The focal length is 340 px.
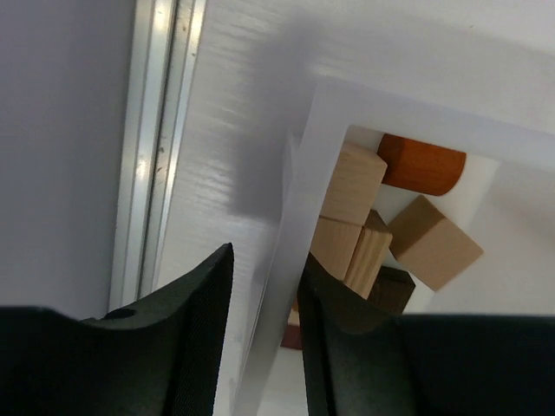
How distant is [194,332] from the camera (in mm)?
86

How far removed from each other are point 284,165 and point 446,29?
0.092 meters

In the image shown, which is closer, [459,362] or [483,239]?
[459,362]

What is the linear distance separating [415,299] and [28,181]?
209 mm

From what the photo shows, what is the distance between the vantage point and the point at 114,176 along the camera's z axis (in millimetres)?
191

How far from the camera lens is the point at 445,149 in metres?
0.139

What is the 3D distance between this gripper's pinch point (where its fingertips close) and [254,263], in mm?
48

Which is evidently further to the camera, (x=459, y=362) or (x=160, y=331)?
(x=160, y=331)

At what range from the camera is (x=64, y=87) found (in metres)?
0.143

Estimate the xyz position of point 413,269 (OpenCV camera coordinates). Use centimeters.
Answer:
(6.6, 2.9, 16.2)

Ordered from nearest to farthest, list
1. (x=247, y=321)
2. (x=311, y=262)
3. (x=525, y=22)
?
1. (x=311, y=262)
2. (x=525, y=22)
3. (x=247, y=321)

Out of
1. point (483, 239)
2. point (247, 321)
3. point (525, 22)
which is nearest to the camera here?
point (525, 22)

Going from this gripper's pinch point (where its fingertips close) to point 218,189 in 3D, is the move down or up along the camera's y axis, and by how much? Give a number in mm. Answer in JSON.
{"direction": "up", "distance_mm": 29}

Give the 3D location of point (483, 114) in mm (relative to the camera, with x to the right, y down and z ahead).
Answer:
(99, -46, 161)

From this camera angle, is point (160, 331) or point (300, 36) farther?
point (300, 36)

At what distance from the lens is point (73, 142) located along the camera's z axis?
15.8 centimetres

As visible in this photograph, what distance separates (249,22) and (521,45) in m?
0.121

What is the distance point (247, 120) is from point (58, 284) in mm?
132

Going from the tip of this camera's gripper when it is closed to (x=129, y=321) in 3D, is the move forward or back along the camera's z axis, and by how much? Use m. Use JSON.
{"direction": "back", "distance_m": 0.083}

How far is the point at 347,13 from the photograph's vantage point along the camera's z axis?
0.144 metres

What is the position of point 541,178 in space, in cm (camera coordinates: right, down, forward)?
(13.7, -1.6, 17.3)

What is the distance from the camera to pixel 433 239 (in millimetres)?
155

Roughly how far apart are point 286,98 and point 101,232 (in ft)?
0.431

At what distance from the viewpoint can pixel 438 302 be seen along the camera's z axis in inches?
8.10

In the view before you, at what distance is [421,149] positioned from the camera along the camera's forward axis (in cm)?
13.9

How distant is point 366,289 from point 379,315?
0.095m

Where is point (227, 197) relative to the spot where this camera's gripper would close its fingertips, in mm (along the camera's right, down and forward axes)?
(-20, -25, 30)
